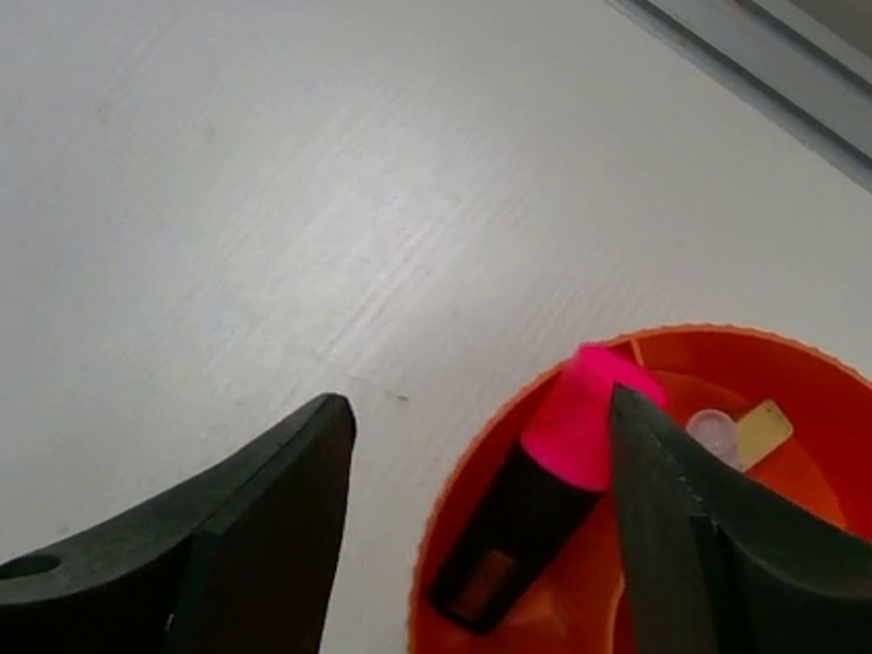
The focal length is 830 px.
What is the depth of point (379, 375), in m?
0.300
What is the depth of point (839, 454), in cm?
25.6
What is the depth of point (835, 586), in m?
0.062
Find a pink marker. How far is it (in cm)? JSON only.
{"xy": [553, 479], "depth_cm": 21.0}
